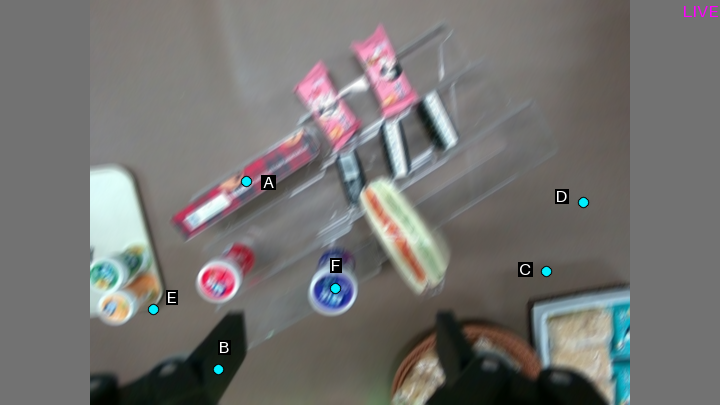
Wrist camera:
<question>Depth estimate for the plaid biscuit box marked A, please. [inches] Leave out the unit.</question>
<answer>18.2</answer>
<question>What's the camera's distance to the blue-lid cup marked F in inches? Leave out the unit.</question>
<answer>14.5</answer>
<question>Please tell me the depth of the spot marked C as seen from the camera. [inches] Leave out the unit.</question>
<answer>24.4</answer>
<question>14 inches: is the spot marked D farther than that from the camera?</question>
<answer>yep</answer>
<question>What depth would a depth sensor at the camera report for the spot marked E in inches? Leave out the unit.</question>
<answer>24.1</answer>
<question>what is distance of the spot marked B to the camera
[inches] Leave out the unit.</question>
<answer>4.5</answer>
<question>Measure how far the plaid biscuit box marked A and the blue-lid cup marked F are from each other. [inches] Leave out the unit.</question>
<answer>8.2</answer>
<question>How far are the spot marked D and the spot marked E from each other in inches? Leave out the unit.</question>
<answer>32.8</answer>
